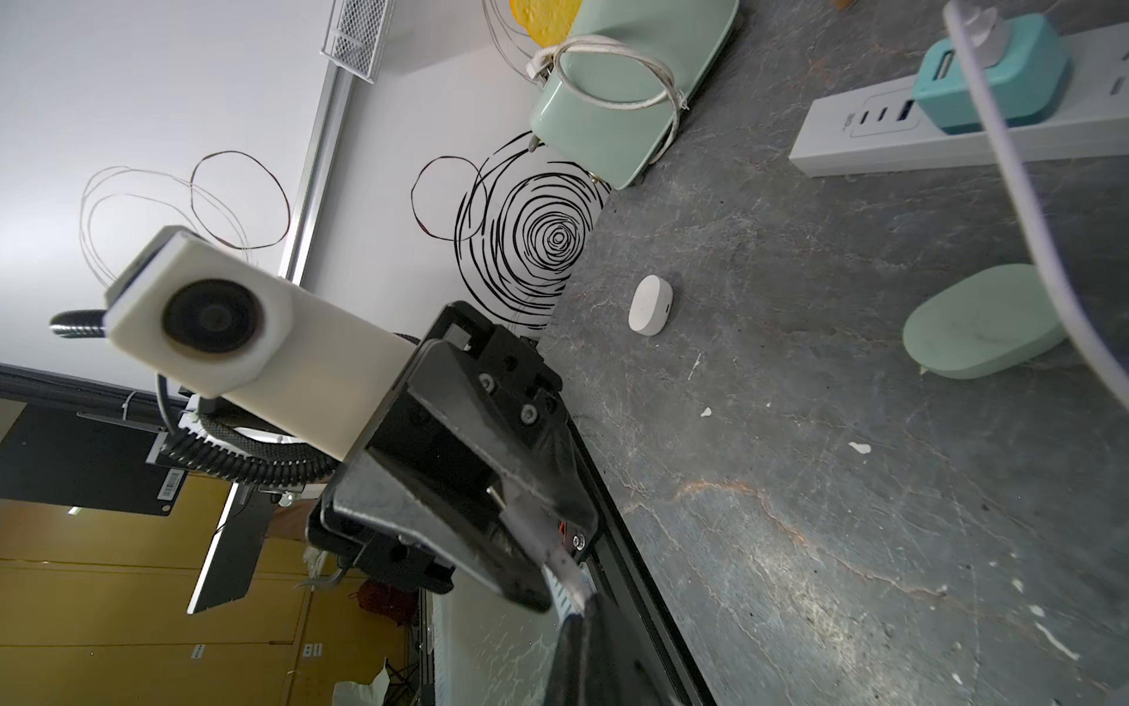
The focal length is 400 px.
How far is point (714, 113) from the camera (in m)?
0.479
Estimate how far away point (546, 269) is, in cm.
78.2
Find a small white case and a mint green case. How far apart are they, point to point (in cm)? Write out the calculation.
Small white case: at (651, 304), depth: about 43.0 cm
Mint green case: at (983, 325), depth: about 20.3 cm
Difference in the image plane: about 12.3 cm
Depth difference = 43.0 - 20.3 = 22.7 cm
Distance = sqrt(difference in the image plane^2 + depth difference^2) = sqrt(12.3^2 + 22.7^2) = 25.8 cm
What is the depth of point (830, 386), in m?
0.271
